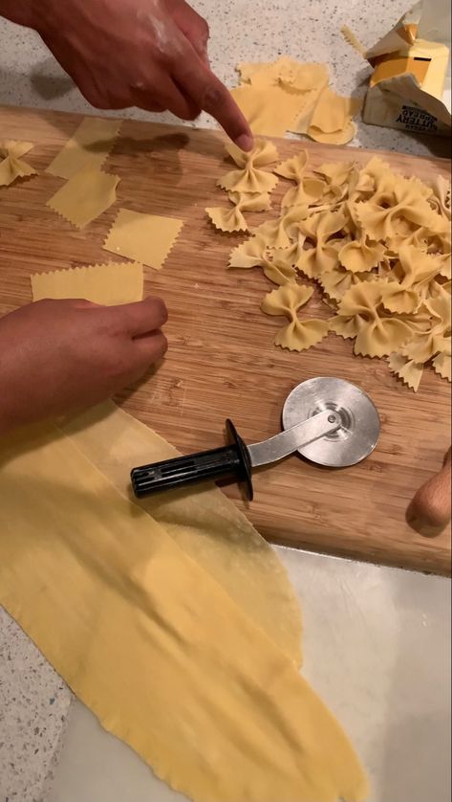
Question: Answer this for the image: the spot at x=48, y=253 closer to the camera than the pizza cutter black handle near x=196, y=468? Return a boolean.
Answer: False

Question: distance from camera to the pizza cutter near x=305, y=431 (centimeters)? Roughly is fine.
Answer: Roughly 71 centimeters.

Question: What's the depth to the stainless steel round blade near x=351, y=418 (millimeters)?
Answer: Roughly 732 millimeters.

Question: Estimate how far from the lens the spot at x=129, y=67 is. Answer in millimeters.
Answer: Roughly 792 millimeters.

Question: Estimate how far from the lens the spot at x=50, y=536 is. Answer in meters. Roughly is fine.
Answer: Roughly 0.74 meters.

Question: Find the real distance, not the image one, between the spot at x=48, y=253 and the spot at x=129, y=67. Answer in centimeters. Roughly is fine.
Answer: Roughly 19 centimeters.

